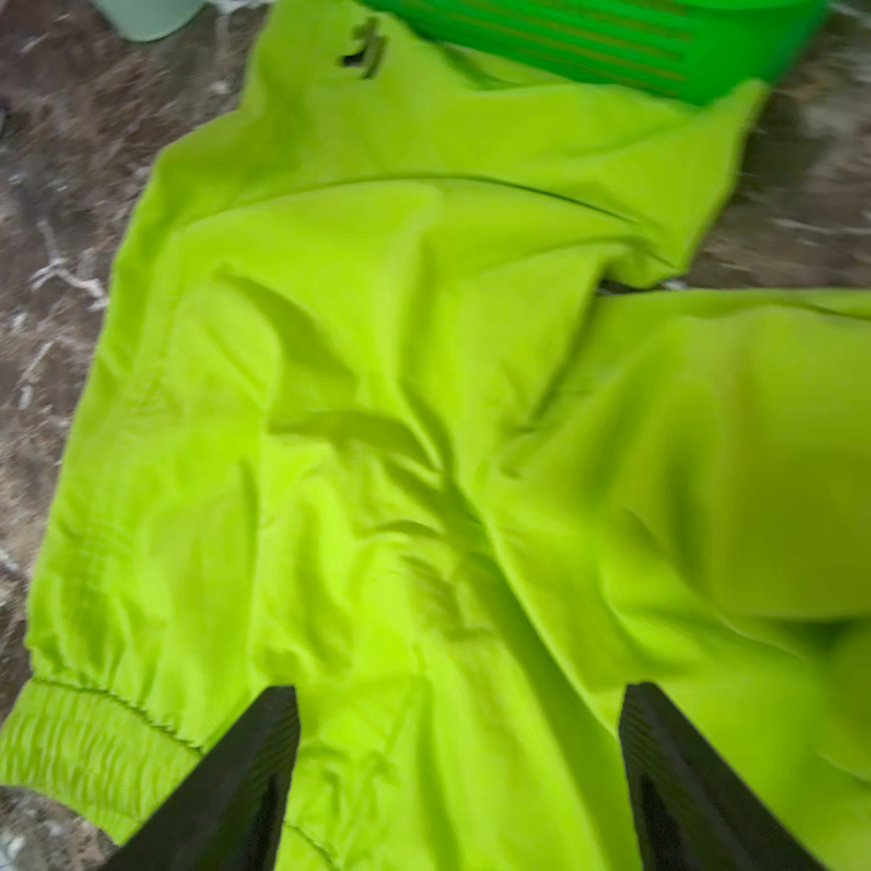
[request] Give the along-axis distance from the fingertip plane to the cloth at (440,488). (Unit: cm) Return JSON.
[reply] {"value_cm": 13.6}
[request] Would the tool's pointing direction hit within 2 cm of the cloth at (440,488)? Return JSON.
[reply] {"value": false}
